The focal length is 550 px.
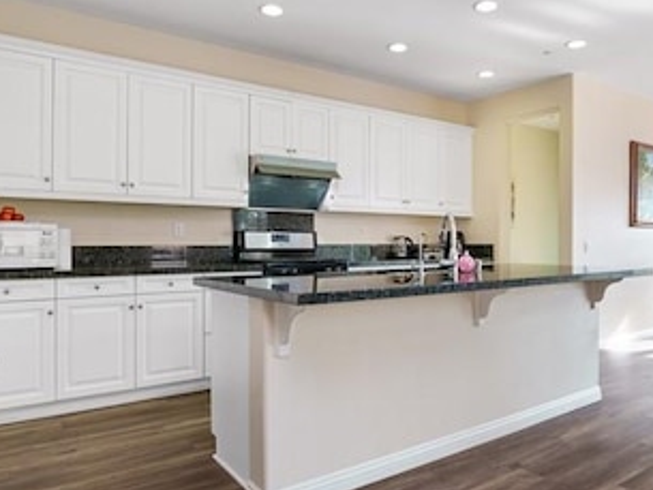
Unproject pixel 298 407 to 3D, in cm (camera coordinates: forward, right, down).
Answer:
(228, -9, 66)

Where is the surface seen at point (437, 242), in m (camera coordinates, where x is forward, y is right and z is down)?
(5.92, 1.27, -0.03)

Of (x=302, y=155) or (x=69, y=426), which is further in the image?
(x=302, y=155)

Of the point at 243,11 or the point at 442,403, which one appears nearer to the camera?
the point at 442,403

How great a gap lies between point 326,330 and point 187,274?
2.02 m

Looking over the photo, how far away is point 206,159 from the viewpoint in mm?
4352

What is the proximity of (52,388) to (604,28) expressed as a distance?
452cm

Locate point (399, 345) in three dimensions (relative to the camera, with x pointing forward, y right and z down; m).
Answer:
(2.52, 0.36, 0.47)

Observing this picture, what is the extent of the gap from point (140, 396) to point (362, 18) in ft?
10.1

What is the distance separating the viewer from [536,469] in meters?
2.48

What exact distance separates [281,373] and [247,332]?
24cm

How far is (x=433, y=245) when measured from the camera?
19.5 feet

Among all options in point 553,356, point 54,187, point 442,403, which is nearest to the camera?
point 442,403

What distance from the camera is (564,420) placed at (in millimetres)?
3102

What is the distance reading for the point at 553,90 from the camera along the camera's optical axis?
511 centimetres

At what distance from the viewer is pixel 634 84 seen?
16.9ft

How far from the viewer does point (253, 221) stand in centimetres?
478

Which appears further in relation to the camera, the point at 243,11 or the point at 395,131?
the point at 395,131

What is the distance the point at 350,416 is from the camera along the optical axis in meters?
2.39

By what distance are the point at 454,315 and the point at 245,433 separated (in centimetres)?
112

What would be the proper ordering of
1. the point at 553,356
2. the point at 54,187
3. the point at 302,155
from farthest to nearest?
the point at 302,155
the point at 54,187
the point at 553,356

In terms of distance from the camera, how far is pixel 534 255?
6.20 meters

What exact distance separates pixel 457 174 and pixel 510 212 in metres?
0.72
